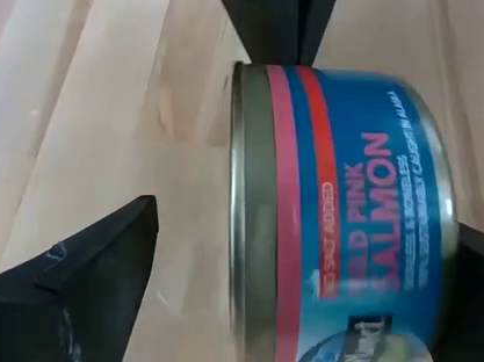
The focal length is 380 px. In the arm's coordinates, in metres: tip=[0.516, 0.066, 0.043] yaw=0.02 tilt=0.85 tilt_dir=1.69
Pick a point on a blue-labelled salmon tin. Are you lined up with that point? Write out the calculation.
Blue-labelled salmon tin: pixel (338, 211)
Spot straight below the gripper: (278, 214)
Gap right in the image: about 0.011 m
Gap up in the image: about -0.012 m
Image right, in the arm's axes = (cos(yaw), sin(yaw)) = (cos(0.02), sin(0.02)) = (1.000, 0.020)
Image up, in the arm's axes = (-sin(yaw), cos(yaw)) = (-0.020, 1.000)
Move = gap right * image right + gap up * image up = 0.011 * (1.000, 0.020) + (-0.012) * (-0.020, 1.000) = (0.011, -0.012) m
Target = tip + move = (0.516, 0.066) + (0.011, -0.012) = (0.527, 0.054) m
Distance to move = sqrt(0.011^2 + (-0.012)^2) = 0.016 m
Lined up (within 0.02 m)? 0.016 < 0.02, so yes
